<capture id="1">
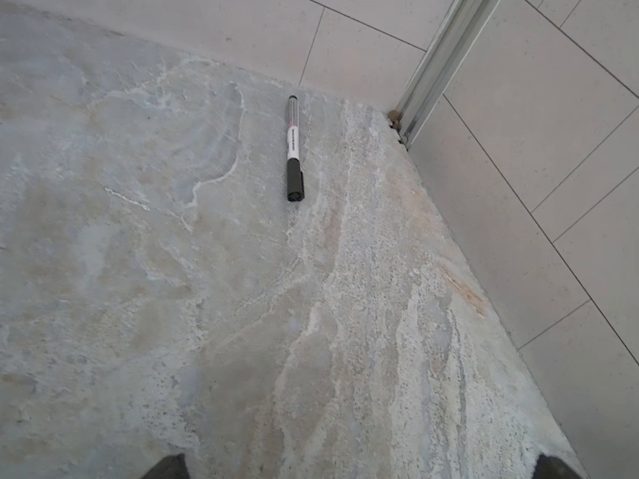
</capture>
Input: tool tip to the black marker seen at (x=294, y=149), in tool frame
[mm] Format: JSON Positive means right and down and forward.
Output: {"right_mm": -66, "down_mm": -14, "forward_mm": 268}
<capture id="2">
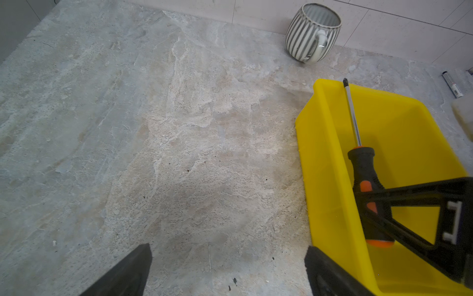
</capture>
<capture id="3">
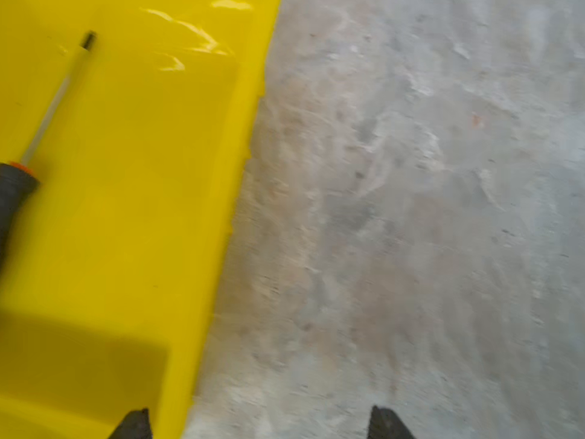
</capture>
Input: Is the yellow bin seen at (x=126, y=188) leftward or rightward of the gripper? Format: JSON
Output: {"answer": "left"}
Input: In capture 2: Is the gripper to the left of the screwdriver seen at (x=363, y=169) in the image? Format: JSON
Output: {"answer": true}
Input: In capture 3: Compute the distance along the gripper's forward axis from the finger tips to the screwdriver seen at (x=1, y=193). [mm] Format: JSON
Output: {"answer_mm": 144}
